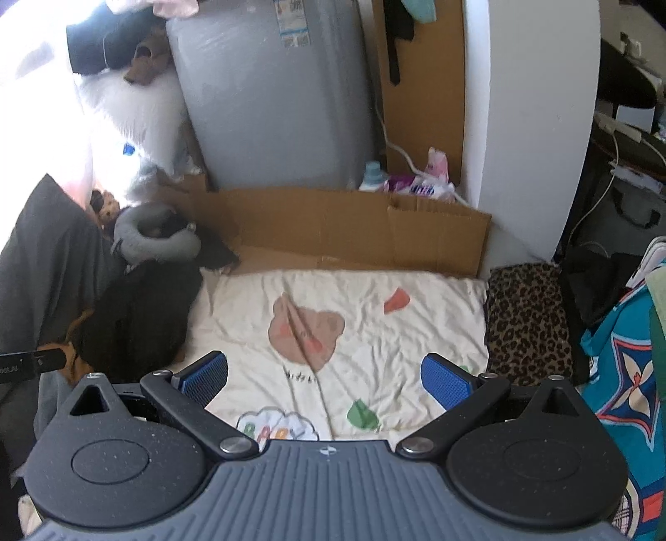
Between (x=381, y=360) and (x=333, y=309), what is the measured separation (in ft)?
0.60

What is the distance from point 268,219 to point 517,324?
0.71 m

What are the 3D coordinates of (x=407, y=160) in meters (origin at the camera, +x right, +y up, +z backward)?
(0.211, 0.344, -0.798)

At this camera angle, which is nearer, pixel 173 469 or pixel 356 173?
pixel 173 469

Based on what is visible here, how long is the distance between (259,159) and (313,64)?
292 mm

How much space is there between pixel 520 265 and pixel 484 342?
220 millimetres

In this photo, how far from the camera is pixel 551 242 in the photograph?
60.4 centimetres

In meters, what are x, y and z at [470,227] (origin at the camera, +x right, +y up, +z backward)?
(0.303, 0.122, -0.623)

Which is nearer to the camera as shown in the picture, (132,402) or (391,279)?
(132,402)

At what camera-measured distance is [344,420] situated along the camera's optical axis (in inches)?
21.50

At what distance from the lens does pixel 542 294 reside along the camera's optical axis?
585 mm

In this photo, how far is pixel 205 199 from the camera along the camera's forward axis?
34.89 inches

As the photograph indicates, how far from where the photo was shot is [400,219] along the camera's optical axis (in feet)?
2.29

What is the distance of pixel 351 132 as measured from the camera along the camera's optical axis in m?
0.72

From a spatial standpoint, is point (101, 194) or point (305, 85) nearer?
point (305, 85)

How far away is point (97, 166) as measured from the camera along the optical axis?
741 millimetres

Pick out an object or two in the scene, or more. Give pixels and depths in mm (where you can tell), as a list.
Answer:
- cream quilt [358,333]: 688 mm
- teal patterned fabric [624,375]
- leopard-print cloth [529,321]: 551 mm

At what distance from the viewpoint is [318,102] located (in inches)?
24.82
